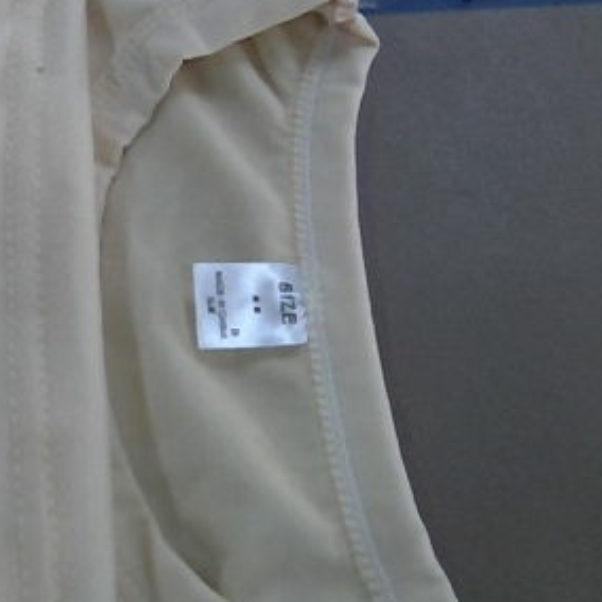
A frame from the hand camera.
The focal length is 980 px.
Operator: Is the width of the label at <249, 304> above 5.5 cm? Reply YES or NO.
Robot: NO
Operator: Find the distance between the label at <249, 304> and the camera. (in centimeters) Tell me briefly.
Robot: The camera is separated from the label at <249, 304> by 22.4 cm.
